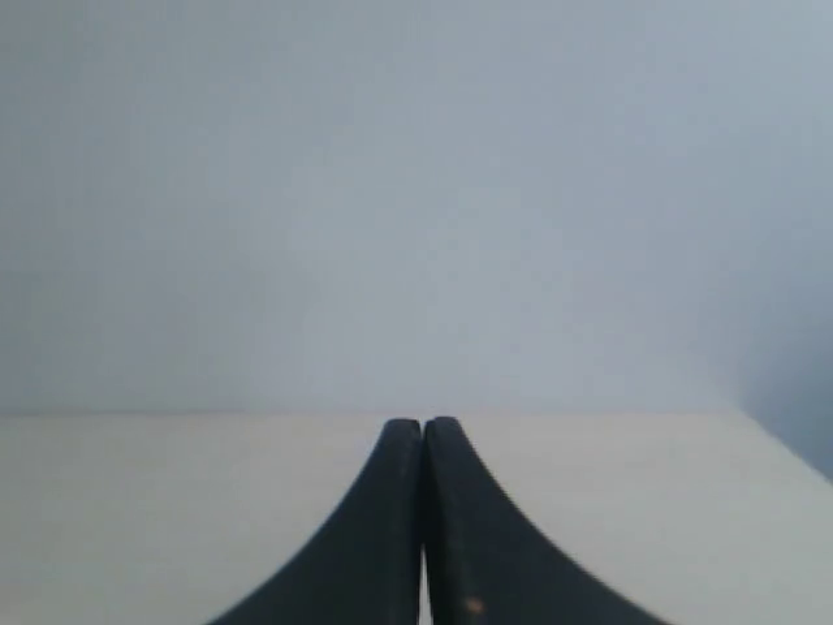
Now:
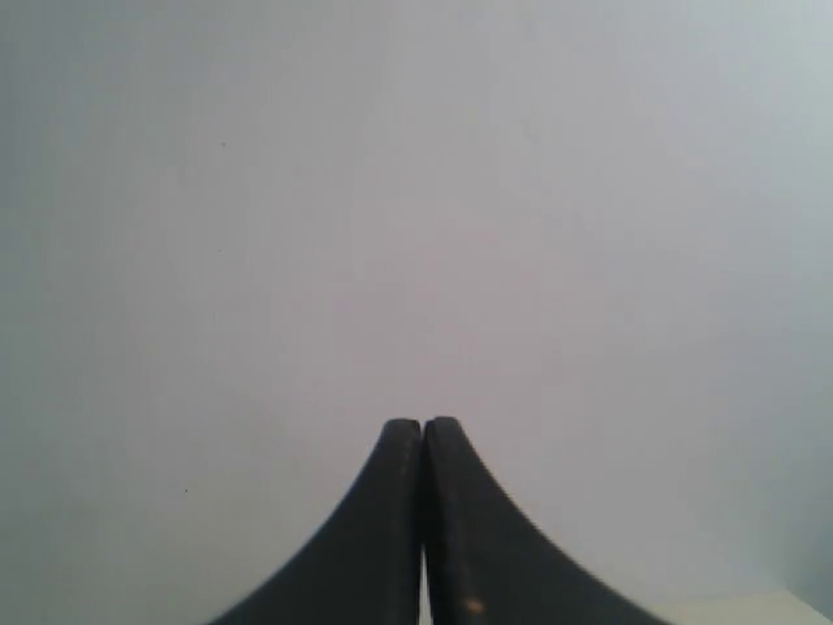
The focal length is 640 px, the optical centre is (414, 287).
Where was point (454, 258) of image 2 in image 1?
[467, 46]
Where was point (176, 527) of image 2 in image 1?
[159, 301]
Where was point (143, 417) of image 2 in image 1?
[122, 188]
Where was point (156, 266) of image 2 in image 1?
[132, 19]
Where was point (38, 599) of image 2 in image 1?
[21, 356]
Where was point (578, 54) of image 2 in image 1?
out of view
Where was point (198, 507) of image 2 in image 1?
[181, 284]
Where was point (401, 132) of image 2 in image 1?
out of view
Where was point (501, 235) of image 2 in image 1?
[522, 24]
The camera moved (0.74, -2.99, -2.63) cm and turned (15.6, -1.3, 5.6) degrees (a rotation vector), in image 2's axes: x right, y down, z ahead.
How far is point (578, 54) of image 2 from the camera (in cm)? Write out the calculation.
Same point in image 1: out of view, so can't triangulate
Estimated depth ~ 67.3 cm
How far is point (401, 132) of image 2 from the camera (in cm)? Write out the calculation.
Same point in image 1: out of view, so can't triangulate
Estimated depth ~ 67.9 cm
